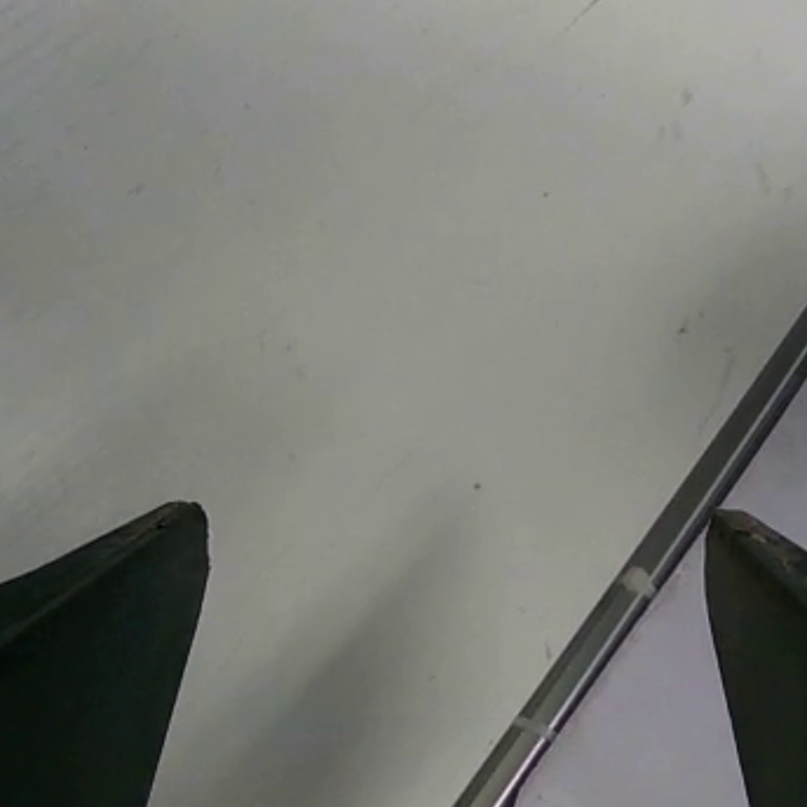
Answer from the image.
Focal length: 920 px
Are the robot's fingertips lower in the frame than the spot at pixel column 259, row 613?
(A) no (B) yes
(A)

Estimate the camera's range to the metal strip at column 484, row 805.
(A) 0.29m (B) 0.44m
(A)

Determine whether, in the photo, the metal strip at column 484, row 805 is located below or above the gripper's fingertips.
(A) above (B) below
(B)

